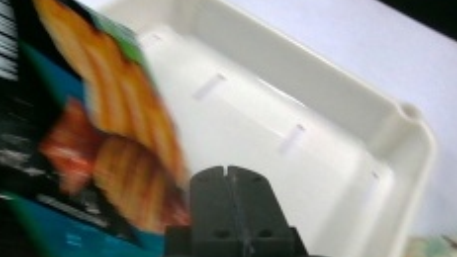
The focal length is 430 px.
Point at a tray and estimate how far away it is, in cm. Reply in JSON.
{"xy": [317, 125], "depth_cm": 28.3}
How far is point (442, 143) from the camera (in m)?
0.306
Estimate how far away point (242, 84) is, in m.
0.292
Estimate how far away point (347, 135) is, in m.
0.281
